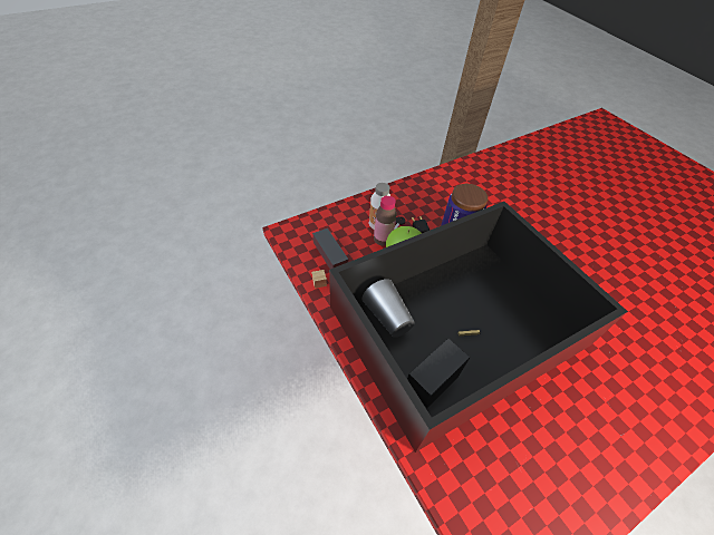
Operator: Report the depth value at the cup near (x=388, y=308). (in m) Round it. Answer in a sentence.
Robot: The z-distance from the camera to the cup near (x=388, y=308) is 0.69 meters.
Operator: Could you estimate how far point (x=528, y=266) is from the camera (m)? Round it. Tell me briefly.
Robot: Point (x=528, y=266) has a depth from the camera of 0.79 meters.
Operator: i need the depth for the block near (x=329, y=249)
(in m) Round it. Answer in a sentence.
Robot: The block near (x=329, y=249) appears at a camera distance of 0.82 meters.
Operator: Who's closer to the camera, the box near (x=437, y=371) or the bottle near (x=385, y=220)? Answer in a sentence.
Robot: From the camera's viewpoint, the closer of the box near (x=437, y=371) and the bottle near (x=385, y=220) is the box.
